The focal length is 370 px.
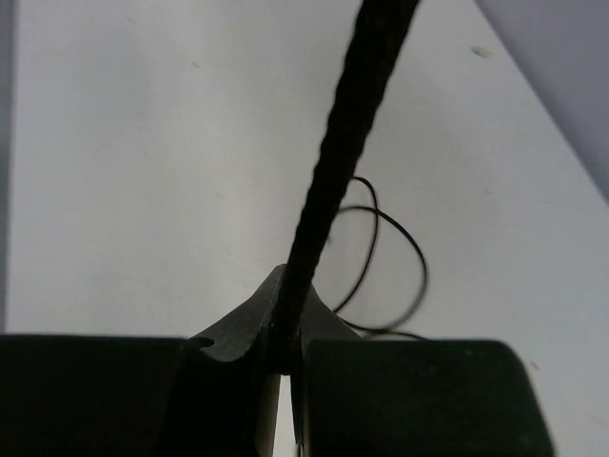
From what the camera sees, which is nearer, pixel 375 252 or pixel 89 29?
pixel 375 252

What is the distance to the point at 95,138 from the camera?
41.3 cm

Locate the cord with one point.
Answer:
[347,134]

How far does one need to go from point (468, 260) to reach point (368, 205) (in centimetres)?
13.0

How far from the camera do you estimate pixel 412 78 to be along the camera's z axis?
1.754 ft

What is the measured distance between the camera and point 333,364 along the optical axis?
34mm

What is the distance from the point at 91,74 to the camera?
44.8 centimetres

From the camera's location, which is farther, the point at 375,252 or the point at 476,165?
the point at 476,165

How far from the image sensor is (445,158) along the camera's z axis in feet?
1.58

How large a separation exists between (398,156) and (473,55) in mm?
258

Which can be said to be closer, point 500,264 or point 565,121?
point 500,264

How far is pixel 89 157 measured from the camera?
0.40 m

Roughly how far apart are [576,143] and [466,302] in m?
0.31

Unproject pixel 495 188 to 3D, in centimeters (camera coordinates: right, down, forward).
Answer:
(24.4, -5.8, 47.4)

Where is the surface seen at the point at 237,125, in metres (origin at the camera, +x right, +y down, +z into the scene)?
(-0.082, -0.132, 0.451)

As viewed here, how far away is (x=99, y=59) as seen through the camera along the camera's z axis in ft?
1.50

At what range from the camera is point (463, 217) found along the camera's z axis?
44.8 cm

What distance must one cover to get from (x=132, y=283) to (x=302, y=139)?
0.25 metres
